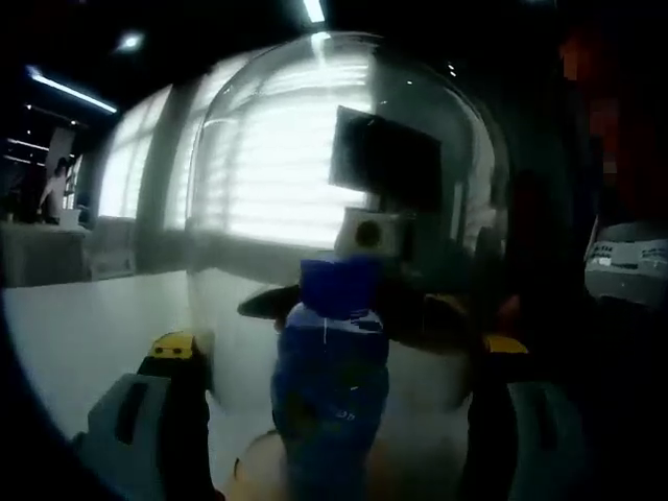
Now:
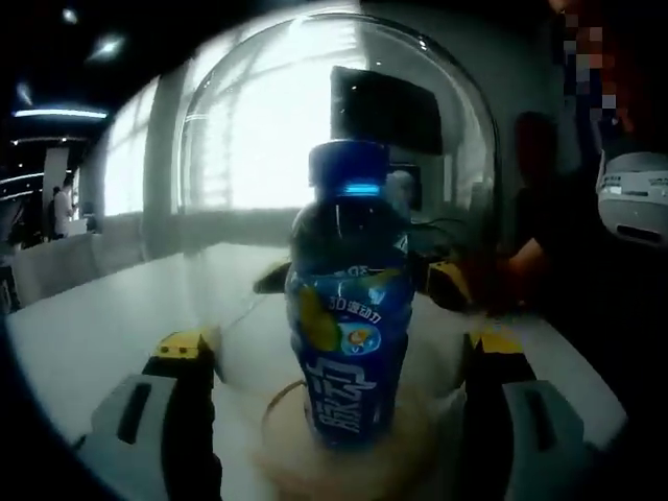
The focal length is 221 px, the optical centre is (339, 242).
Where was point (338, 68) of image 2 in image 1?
[343, 108]
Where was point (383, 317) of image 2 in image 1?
[357, 416]
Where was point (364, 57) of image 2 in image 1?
[371, 97]
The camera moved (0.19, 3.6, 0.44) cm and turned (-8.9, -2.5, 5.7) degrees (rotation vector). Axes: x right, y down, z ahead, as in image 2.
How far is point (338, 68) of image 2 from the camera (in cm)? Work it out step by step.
In image 1: (343, 108)
Lens distortion: too large to triangulate
Depth ≈ 74.7 cm
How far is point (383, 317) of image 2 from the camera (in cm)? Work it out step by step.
In image 1: (357, 416)
Lens distortion: too large to triangulate
Depth ≈ 9.1 cm
